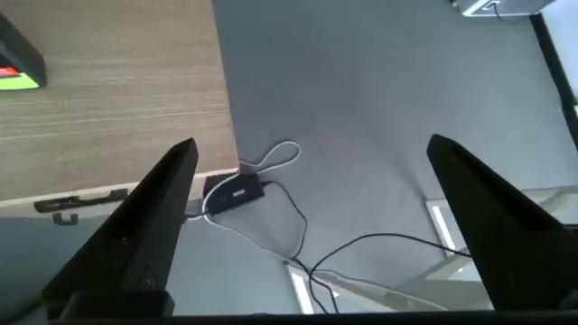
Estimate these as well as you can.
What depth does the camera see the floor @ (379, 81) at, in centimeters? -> 132.6 centimeters
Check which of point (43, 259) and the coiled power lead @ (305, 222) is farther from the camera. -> the coiled power lead @ (305, 222)
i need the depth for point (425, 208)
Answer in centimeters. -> 130.7 centimeters
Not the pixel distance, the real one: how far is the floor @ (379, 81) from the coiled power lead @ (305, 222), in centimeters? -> 71.5 centimeters
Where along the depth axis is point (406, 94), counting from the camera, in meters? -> 1.363 meters
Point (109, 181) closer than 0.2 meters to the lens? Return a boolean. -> false
